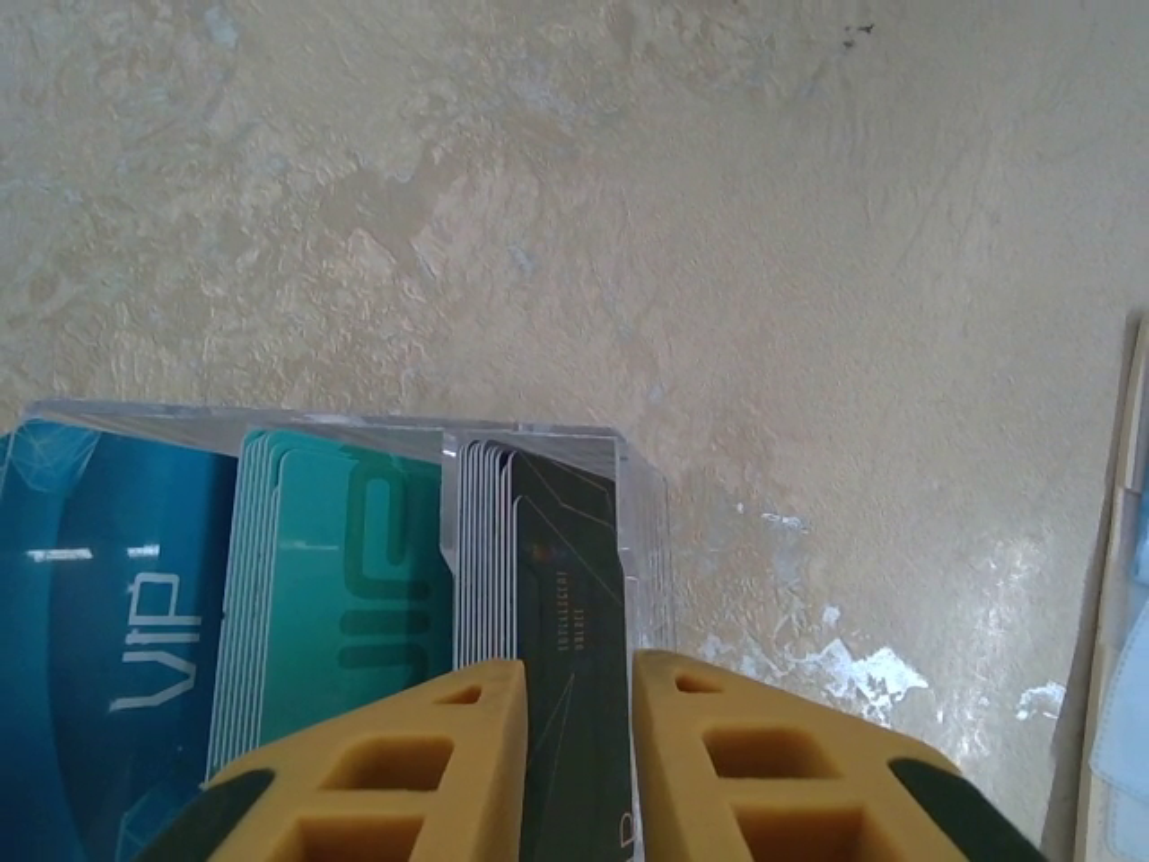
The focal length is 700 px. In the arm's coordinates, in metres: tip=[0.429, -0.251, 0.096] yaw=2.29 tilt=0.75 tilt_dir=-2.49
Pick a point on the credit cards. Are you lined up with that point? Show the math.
Credit cards: at (333, 575)
Spot straight below the gripper: (561, 671)
Offset right in the image ≈ -0.039 m
Offset up in the image ≈ 0.015 m
Image right, in the arm's axes = (cos(yaw), sin(yaw)) = (cos(2.29), sin(2.29)) = (-0.659, 0.752)
Image up, in the arm's axes = (-sin(yaw), cos(yaw)) = (-0.752, -0.659)
Move = offset right × image right + offset up × image up = -0.039 × (-0.659, 0.752) + 0.015 × (-0.752, -0.659) = (0.014, -0.039) m
New position = tip + move = (0.429, -0.251) + (0.014, -0.039) = (0.443, -0.290) m
Distance to move = √(0.014² + (-0.039)²) = 0.041 m
Lined up (within 0.02 m)? 0.041 ≥ 0.02, so no
